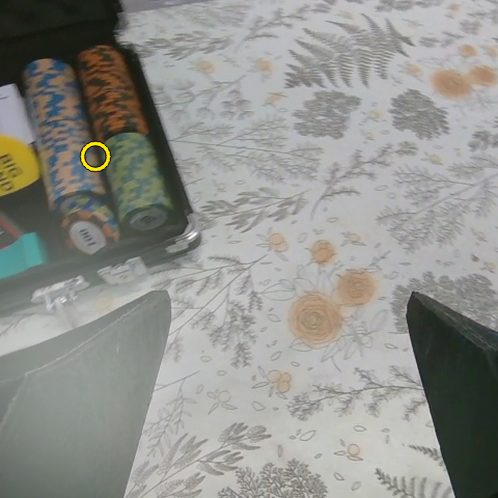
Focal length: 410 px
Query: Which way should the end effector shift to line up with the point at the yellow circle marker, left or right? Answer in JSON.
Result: {"estimate": "left"}
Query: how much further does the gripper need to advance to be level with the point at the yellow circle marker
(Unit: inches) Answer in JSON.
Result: {"estimate_in": 6.7}
